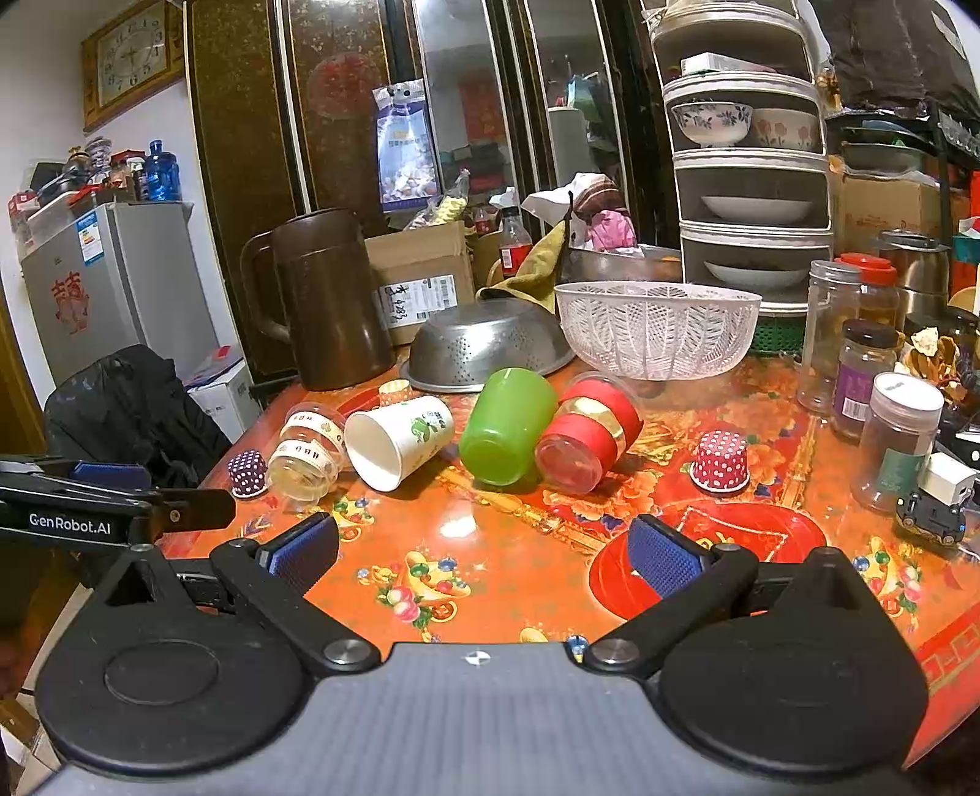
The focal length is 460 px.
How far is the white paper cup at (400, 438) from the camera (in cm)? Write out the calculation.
Actual size ≈ 5.9 cm
Endpoints: (392, 405), (409, 474)
Apparent size = √((409 − 392)² + (474 − 405)²) = 71 px
Depth = focal length × actual size / apparent size = 460 × 5.9 / 71 = 38.2 cm
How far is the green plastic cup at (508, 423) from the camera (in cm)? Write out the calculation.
Actual size ≈ 9.9 cm
Endpoints: (483, 481), (531, 371)
Apparent size = √((531 − 483)² + (481 − 371)²) = 120 px
Depth = focal length × actual size / apparent size = 460 × 9.9 / 120 = 38.0 cm
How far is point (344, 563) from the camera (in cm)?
30.9
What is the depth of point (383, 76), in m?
0.958
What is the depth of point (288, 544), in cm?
9.8
